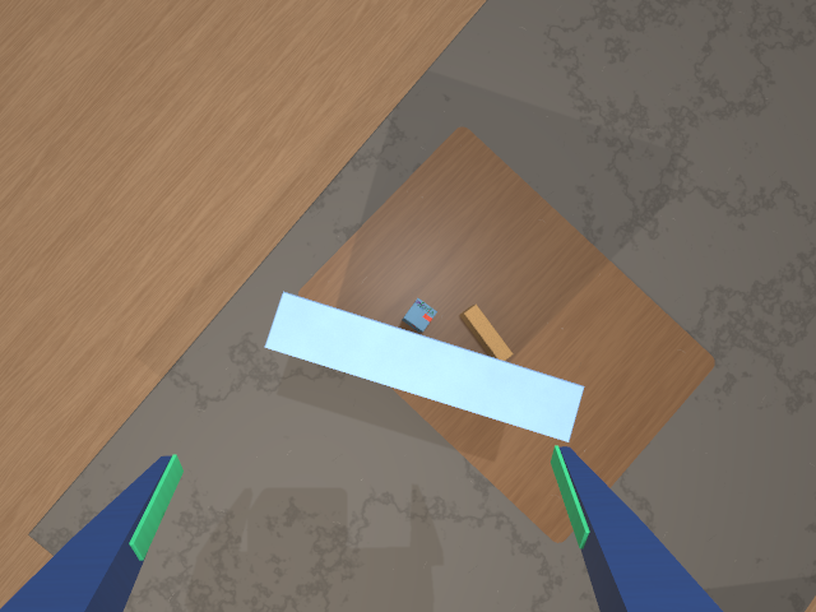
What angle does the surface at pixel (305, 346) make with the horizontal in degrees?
~0°
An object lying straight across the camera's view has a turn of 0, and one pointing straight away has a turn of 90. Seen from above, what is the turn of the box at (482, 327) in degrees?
~54°
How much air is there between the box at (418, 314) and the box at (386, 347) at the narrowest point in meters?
~0.008 m
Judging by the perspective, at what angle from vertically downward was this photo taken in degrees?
~5°
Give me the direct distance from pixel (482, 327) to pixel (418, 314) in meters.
~0.079 m
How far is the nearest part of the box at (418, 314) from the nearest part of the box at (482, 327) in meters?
~0.032 m
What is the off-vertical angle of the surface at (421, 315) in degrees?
~90°
